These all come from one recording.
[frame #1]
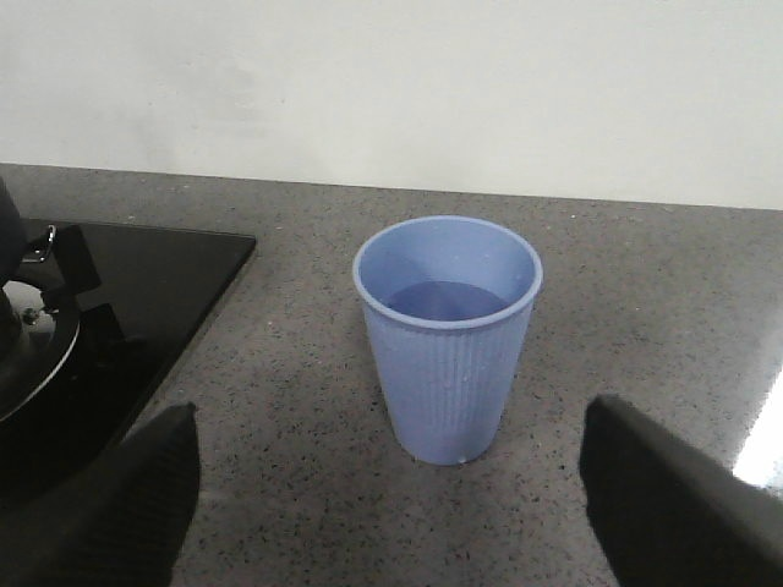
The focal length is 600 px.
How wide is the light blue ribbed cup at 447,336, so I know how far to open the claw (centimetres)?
Looks like 7.2 cm.
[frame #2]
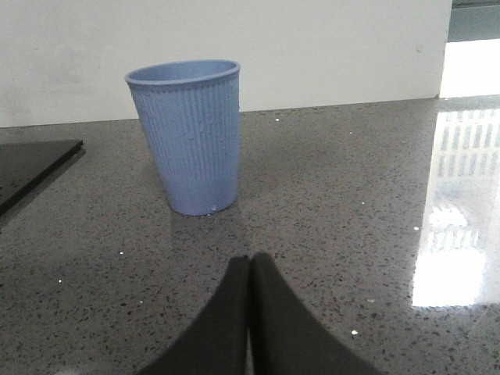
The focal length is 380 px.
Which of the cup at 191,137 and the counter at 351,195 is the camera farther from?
The counter, by depth.
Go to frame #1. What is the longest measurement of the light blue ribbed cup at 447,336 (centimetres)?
It's about 12.0 cm long.
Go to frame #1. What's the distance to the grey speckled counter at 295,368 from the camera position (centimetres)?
Its depth is about 36.9 cm.
